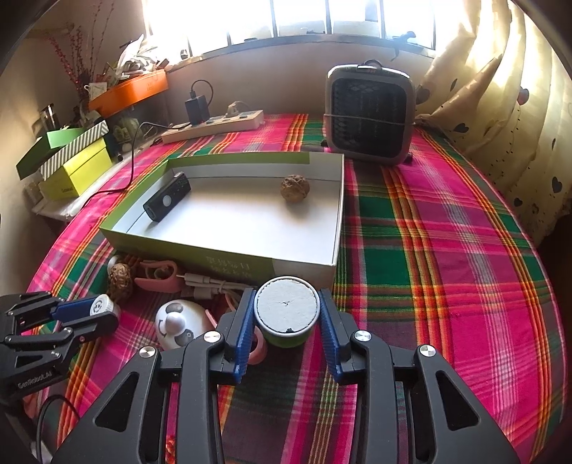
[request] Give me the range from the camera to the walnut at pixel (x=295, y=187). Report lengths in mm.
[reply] 205 mm.
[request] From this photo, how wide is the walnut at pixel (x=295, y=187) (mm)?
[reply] 28 mm.
